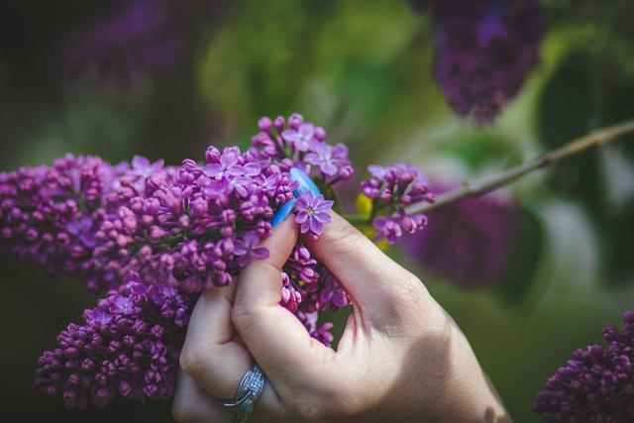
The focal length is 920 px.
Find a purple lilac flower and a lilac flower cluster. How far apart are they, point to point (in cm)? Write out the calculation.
Purple lilac flower: pixel (119, 349), depth ≈ 29.4 cm
Lilac flower cluster: pixel (194, 222), depth ≈ 28.1 cm
Difference across the image ≈ 4.8 cm
Depth difference = 29.4 - 28.1 = 1.3 cm
Total distance = √(difference across the image² + depth difference²) = √(4.8² + 1.3²) = 5.0 cm
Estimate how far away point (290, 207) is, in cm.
29.7
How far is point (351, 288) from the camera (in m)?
0.314
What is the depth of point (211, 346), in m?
0.295
